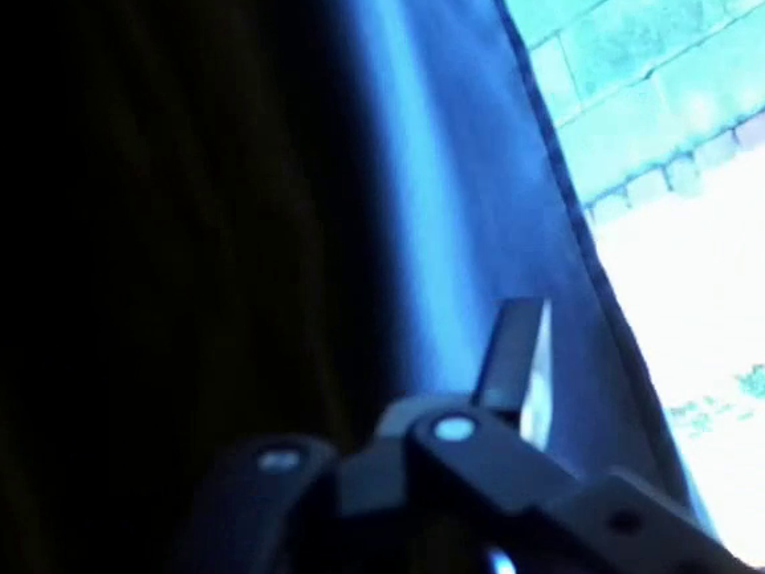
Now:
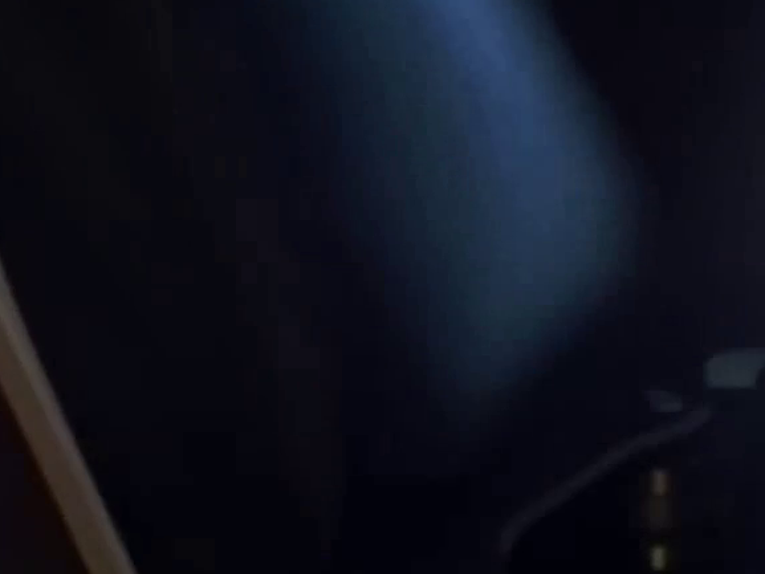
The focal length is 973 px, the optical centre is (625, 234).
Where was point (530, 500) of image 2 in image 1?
on the gripper
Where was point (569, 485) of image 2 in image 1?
on the gripper
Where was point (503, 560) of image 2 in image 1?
on the gripper
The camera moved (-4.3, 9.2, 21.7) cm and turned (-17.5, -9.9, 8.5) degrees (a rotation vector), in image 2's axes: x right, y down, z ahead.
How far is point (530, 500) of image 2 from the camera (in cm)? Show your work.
In image 1: it moves with the camera, so can't triangulate
Depth ≈ 10.0 cm
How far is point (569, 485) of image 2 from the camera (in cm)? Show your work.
In image 1: it moves with the camera, so can't triangulate
Depth ≈ 10.3 cm
